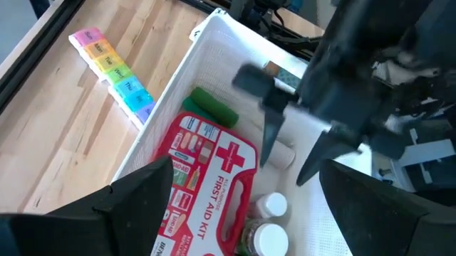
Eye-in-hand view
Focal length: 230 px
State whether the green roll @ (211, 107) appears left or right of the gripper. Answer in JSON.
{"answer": "left"}

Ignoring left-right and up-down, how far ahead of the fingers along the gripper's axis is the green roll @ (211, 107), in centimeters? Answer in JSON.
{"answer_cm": 31.7}

